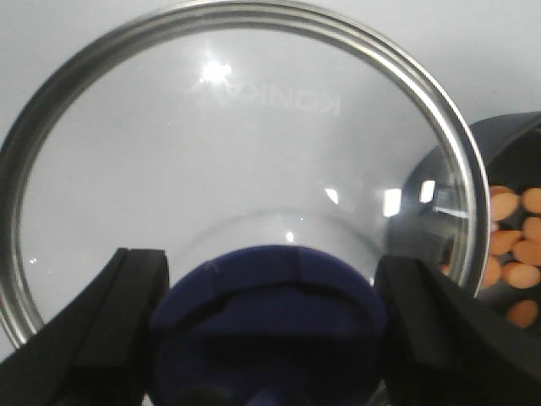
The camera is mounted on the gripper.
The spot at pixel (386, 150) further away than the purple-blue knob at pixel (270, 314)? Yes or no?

Yes

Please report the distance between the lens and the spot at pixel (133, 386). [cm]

Around 7.8cm.

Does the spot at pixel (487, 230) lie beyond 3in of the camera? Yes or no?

Yes

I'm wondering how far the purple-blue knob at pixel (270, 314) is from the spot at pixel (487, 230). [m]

Around 0.124m.

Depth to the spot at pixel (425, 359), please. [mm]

77mm.

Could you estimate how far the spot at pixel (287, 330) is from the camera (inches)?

Estimated at 3.4in.

